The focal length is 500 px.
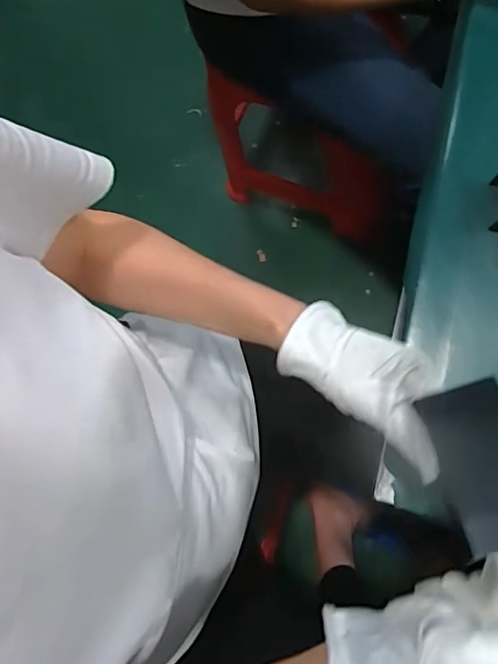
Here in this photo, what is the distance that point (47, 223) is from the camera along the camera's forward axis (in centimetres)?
33.2

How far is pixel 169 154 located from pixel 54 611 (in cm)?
129.9

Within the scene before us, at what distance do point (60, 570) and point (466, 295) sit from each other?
1.212 feet

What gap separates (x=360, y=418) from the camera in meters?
0.342

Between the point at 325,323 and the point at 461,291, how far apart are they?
0.176 metres

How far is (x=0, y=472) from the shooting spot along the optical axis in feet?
0.829

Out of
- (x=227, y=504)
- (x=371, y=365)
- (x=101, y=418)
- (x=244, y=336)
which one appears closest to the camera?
(x=101, y=418)

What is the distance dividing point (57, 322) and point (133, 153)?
1.280 meters

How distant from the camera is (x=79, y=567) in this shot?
0.969 feet

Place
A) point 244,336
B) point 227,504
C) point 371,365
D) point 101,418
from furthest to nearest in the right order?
point 227,504
point 244,336
point 371,365
point 101,418

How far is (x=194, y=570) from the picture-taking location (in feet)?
1.576

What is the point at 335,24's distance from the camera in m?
0.666

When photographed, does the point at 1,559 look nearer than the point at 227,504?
Yes

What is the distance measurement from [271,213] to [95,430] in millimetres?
1100

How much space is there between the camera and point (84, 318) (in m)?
0.304

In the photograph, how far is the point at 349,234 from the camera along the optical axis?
1.176 m

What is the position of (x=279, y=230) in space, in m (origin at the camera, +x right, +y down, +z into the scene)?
(0.094, -0.282, 1.325)

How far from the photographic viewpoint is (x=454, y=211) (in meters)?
0.469

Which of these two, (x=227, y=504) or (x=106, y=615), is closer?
(x=106, y=615)

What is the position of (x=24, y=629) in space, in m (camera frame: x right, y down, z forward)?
(-0.092, 0.127, 0.272)

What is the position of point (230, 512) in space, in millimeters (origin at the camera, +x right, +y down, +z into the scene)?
(-7, 159, 505)

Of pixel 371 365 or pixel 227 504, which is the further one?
pixel 227 504

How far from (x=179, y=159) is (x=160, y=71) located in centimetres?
71.8
